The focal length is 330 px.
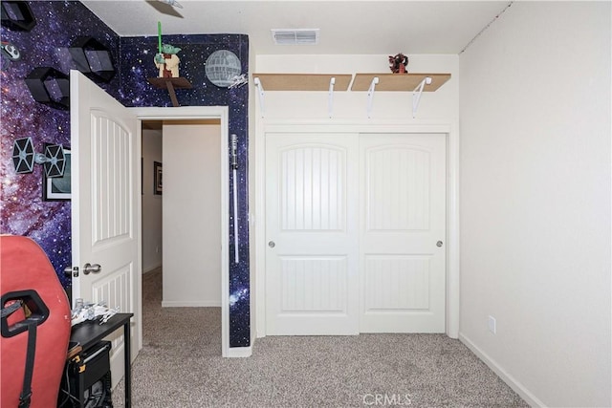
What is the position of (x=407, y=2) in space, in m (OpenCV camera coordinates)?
(0.66, -1.30, 2.14)

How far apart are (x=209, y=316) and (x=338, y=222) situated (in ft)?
5.62

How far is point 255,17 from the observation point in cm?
233

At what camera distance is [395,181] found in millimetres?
3027

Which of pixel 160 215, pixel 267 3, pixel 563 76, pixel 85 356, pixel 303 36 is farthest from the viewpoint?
pixel 160 215

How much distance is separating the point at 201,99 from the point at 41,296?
185 cm

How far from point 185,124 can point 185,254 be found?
1.52 metres

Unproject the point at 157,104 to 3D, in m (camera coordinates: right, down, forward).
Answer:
(-1.15, -0.77, 2.58)

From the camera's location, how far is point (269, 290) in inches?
118

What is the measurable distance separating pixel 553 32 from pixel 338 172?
1709mm

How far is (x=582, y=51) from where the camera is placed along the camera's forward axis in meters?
1.63

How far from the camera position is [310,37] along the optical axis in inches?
102

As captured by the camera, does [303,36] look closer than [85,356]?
No

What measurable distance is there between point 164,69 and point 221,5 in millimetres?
626

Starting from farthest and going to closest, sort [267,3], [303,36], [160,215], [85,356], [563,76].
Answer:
[160,215], [303,36], [267,3], [563,76], [85,356]

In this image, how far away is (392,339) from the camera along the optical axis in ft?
9.48

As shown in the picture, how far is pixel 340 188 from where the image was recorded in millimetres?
2996

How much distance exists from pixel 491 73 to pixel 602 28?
903mm

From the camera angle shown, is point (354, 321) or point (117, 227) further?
point (354, 321)

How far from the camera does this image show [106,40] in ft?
7.89

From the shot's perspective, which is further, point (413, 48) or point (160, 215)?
point (160, 215)

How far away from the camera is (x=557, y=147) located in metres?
1.79

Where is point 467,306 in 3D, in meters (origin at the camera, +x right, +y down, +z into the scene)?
(1.36, 0.86, 2.79)
